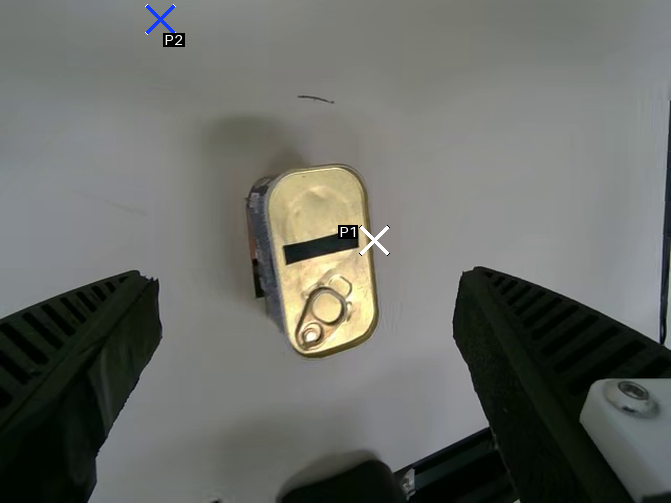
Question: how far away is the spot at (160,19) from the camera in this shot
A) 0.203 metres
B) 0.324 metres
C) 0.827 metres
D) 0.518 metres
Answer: A

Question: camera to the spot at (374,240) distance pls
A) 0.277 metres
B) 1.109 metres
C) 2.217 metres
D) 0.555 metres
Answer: A

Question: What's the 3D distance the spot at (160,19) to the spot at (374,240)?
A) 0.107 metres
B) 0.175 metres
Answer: B

